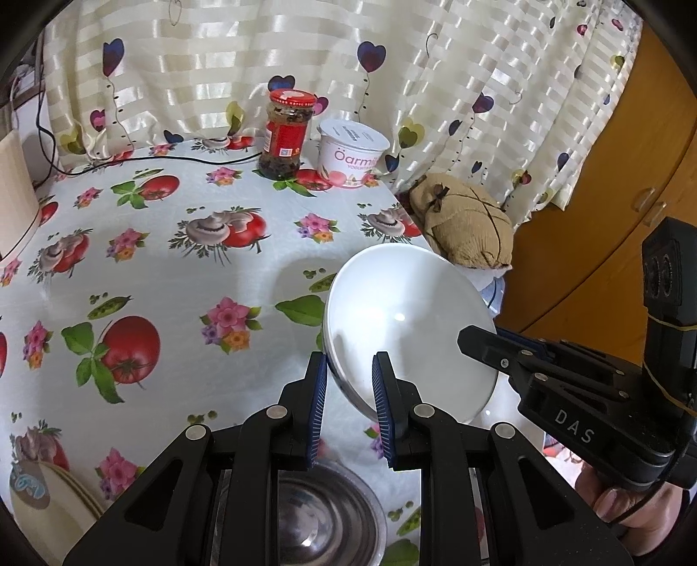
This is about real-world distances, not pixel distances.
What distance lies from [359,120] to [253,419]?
55.0 centimetres

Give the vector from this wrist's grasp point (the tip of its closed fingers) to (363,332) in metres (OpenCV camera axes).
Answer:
(0.011, -0.011, 0.029)

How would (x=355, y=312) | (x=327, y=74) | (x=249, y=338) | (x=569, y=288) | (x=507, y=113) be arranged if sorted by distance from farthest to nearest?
(x=569, y=288)
(x=507, y=113)
(x=327, y=74)
(x=249, y=338)
(x=355, y=312)

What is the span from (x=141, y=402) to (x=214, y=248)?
179 millimetres

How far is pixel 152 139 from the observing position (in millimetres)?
335

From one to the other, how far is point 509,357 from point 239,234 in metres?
0.290

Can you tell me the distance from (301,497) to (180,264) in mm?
249

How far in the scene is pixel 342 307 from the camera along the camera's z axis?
144 millimetres

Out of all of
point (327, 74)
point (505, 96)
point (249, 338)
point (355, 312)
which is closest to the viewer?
point (355, 312)

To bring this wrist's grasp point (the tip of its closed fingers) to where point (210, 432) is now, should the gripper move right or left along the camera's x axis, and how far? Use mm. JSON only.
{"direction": "left", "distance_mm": 41}

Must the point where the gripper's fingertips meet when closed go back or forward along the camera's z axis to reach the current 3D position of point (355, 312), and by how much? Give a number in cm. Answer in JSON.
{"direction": "forward", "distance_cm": 2.5}

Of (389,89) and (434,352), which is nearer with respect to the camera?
(434,352)

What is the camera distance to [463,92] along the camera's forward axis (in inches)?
15.68

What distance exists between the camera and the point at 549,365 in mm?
98

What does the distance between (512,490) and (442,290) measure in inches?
5.62

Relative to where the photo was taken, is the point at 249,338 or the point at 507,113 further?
the point at 507,113

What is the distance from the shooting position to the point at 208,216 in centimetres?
29.4

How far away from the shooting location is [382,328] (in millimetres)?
170

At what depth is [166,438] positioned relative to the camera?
152mm

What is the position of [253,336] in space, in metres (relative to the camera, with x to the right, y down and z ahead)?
(-0.083, 0.039, 0.228)

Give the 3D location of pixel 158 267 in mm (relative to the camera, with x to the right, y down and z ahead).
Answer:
(-199, -26, 233)

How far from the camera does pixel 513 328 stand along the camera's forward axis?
0.885m

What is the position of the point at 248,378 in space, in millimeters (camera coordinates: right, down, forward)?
(-82, 71, 205)

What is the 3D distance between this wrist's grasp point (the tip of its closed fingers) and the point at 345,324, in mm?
23

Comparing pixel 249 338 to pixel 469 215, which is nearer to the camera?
pixel 249 338

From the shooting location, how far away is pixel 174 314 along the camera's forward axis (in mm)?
213

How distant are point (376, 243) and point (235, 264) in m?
0.181
